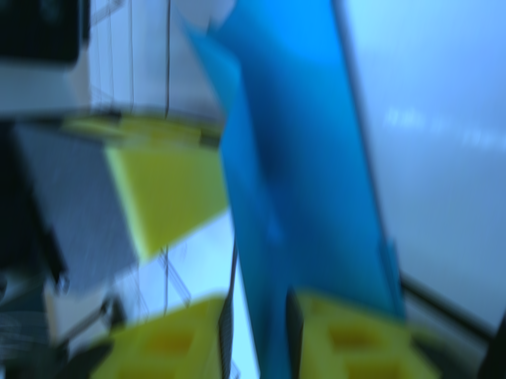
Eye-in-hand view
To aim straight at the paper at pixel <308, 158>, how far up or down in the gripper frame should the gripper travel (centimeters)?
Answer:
3.9 cm up
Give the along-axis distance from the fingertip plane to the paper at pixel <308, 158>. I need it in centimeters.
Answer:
around 2.2 cm
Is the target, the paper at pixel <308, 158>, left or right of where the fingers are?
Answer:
right
